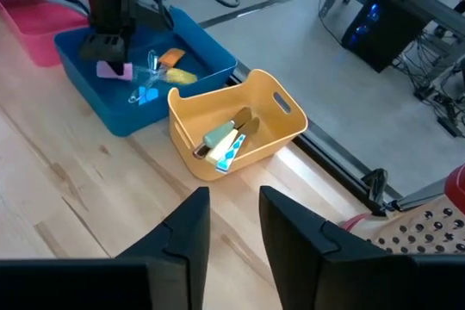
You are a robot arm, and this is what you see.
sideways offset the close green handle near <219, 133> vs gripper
left 0.3 cm
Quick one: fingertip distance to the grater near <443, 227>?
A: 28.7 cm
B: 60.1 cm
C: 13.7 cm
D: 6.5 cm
A
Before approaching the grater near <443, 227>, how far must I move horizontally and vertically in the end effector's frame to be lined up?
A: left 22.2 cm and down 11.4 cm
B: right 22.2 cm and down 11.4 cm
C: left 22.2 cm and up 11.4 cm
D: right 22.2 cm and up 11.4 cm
B
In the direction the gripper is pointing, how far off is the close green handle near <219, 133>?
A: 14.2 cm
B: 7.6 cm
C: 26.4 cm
C
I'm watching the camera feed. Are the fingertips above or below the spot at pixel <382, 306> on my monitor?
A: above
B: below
A
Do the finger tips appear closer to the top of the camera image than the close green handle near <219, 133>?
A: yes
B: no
B
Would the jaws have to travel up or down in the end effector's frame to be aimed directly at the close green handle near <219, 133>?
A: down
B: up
A
